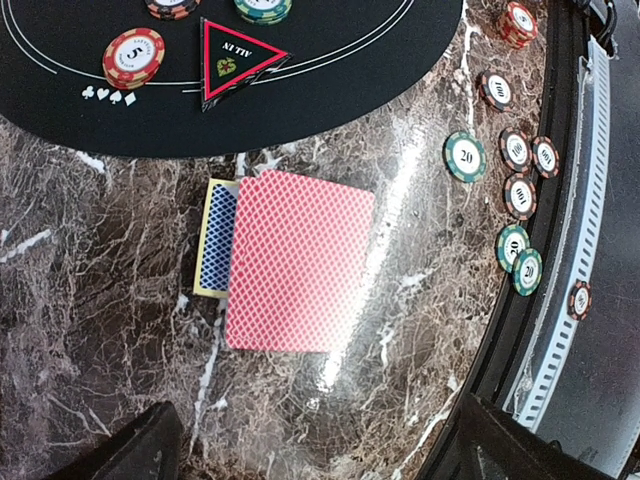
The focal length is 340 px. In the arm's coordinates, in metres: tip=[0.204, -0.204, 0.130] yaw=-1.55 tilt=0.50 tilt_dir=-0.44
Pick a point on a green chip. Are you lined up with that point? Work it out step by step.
Green chip: pixel (465, 155)
Spot straight below the gripper: (280, 349)
Gap right in the image ≈ 0.145 m
Gap up in the image ≈ 0.120 m
Image right, in the arm's axes = (cos(yaw), sin(yaw)) = (cos(-1.55), sin(-1.55)) = (0.021, -1.000)
Image up, in the arm's axes = (-sin(yaw), cos(yaw)) = (1.000, 0.021)
Move = gap right * image right + gap up * image up = 0.145 * (0.021, -1.000) + 0.120 * (1.000, 0.021) = (0.123, -0.142) m
Goal = tip + move = (0.204, -0.204) + (0.123, -0.142) = (0.327, -0.346) m
Length of the move = sqrt(0.123^2 + (-0.142)^2) = 0.188 m
Lined up (within 0.02 m)? 0.188 >= 0.02, so no
